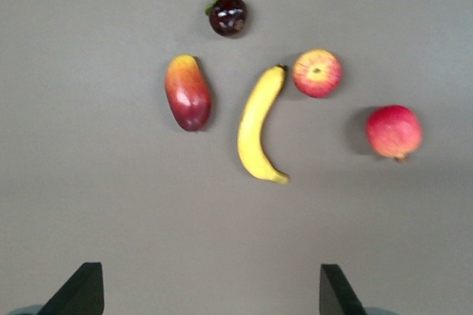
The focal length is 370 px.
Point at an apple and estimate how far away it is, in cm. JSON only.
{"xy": [317, 68], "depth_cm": 53.2}
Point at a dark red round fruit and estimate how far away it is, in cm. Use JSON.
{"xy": [227, 11], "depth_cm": 54.9}
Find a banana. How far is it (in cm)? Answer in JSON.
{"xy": [270, 83], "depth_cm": 57.0}
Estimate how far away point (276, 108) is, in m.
0.61
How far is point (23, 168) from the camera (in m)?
0.69
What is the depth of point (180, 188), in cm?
65.5
